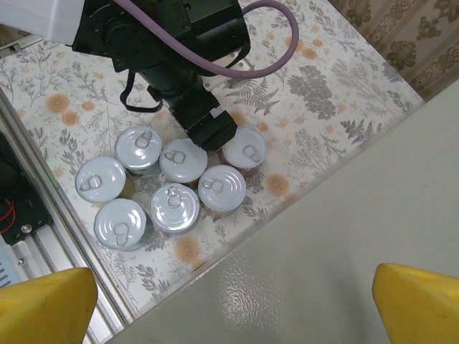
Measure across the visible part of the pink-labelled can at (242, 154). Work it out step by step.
Real span ~ 7.4 cm
Endpoints: (234, 167), (258, 132)
Span in the image = sqrt((258 - 234)**2 + (167 - 132)**2) = 42 px
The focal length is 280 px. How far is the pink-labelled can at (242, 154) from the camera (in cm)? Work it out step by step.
Distance from the camera = focal length * real span / span in the image = 280 * 7.4 / 42 = 49.3 cm
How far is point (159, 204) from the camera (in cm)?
42.2
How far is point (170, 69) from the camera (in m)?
0.289
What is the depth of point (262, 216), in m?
0.494
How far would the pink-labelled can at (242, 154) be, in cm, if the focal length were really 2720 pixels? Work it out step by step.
Distance from the camera = focal length * real span / span in the image = 2720 * 7.4 / 42 = 479.2 cm
